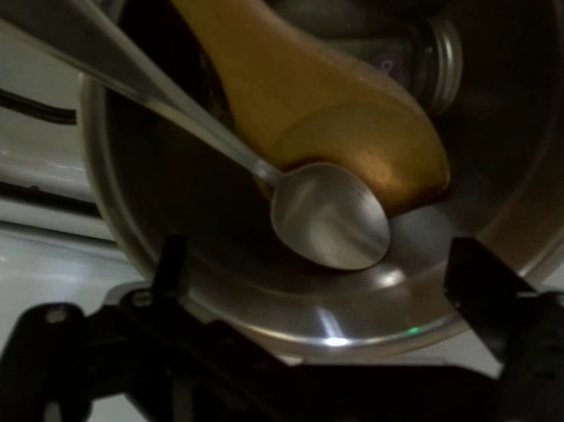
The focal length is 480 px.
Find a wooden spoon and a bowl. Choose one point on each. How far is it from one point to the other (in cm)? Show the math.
Wooden spoon: pixel (300, 88), depth ≈ 15.4 cm
Bowl: pixel (209, 251), depth ≈ 18.2 cm
Difference in the image plane ≈ 6.3 cm
Depth difference = 18.2 - 15.4 = 2.8 cm
Straight-line distance = √(difference in the image plane² + depth difference²) = √(6.3² + 2.8²) = 6.9 cm
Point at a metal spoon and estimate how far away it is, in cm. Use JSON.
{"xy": [331, 218], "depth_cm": 18.9}
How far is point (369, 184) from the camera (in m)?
0.189
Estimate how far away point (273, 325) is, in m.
0.176
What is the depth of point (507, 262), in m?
0.174
